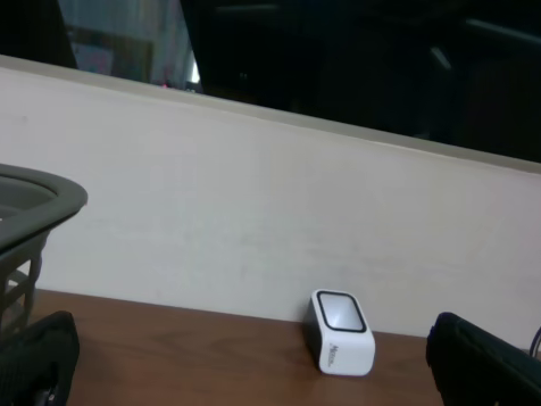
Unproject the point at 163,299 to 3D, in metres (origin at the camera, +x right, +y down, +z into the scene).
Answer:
(-0.191, 0.172, 0.647)

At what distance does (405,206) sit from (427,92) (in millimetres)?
212

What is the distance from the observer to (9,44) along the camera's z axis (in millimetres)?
570

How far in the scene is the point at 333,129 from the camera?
0.647m

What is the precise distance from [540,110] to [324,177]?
1.477 feet

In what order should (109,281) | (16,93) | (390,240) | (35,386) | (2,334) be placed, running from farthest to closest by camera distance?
1. (390,240)
2. (109,281)
3. (16,93)
4. (2,334)
5. (35,386)

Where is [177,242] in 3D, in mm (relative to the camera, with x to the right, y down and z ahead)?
(-160, 69, 630)

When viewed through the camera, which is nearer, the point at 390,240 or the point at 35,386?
the point at 35,386

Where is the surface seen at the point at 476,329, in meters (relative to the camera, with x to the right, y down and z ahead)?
(0.045, 0.028, 0.082)

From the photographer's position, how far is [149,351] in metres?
0.516

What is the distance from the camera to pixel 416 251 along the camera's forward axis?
2.316ft

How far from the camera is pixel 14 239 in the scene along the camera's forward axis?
158mm

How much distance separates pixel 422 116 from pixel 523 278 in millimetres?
389

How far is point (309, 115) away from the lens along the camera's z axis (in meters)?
0.664

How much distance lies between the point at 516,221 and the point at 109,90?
77.0 centimetres

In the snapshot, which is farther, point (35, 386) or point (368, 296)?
point (368, 296)

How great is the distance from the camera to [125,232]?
612 millimetres

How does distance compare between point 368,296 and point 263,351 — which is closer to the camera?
point 263,351

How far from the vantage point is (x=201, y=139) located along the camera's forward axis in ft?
1.968

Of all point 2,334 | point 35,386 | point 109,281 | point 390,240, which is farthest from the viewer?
point 390,240

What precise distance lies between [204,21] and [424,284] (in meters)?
0.624

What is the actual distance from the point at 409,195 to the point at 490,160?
0.174 meters

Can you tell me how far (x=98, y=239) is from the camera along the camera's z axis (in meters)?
0.607
